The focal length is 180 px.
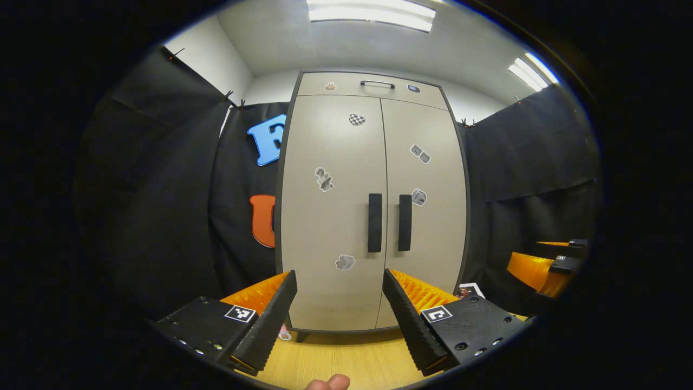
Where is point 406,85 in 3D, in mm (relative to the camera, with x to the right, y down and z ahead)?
(209, -437, 450)

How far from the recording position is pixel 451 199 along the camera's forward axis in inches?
15.95

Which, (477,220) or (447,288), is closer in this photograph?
(447,288)

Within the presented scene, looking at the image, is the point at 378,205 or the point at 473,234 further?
the point at 473,234

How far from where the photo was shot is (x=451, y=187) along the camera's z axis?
40.6 cm

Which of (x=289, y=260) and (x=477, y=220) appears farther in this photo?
(x=477, y=220)

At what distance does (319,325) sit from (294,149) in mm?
551

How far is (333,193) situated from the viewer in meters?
0.39

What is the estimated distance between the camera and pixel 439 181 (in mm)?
409

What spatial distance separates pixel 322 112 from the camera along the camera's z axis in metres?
0.41

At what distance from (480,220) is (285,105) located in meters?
1.51

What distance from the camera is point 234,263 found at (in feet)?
2.40

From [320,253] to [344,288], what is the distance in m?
0.12

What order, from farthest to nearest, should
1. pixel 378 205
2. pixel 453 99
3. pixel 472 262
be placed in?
pixel 453 99
pixel 472 262
pixel 378 205

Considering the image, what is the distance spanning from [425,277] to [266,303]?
440 millimetres

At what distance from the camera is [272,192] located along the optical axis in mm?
827

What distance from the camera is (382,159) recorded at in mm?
408

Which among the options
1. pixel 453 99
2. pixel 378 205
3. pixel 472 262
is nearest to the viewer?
pixel 378 205

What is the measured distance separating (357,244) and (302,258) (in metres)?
0.14

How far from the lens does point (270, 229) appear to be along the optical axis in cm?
80.0

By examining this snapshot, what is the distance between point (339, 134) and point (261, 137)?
677 millimetres

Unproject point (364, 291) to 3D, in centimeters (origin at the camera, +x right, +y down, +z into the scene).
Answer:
(4.8, 26.9, 37.7)

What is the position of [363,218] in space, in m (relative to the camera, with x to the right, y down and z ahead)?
(0.040, 0.055, 0.392)
